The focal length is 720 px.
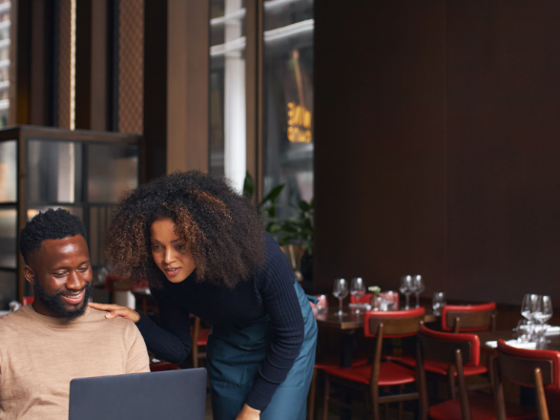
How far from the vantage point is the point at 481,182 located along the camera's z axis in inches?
192

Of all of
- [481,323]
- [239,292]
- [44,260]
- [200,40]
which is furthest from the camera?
[200,40]

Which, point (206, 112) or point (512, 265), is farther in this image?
point (206, 112)

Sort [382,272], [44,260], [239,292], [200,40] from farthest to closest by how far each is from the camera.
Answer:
[200,40] > [382,272] > [239,292] > [44,260]

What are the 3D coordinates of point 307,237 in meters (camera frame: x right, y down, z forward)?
(0.25, 0.25, 6.57)

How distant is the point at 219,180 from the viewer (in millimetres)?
1951

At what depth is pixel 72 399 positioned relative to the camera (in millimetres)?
1234

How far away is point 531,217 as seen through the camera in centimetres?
458

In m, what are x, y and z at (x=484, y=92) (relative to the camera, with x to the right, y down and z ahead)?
(1.39, -0.80, 4.88)

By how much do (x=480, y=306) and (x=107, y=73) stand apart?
5778 mm

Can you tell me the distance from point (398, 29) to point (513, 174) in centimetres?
151

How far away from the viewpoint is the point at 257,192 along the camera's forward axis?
7.50 m

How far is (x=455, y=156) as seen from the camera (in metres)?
5.06

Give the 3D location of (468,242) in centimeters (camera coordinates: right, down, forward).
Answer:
(131, 23, 496)

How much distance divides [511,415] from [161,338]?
5.98 ft

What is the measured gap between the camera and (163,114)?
24.8ft

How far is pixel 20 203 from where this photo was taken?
273 inches

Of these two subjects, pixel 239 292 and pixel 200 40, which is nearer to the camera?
pixel 239 292

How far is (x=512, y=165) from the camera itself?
4.70 metres

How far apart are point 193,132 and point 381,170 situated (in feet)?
9.10

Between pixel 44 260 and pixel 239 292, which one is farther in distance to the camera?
pixel 239 292

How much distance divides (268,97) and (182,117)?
3.08 ft

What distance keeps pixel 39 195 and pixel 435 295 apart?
4.27 m
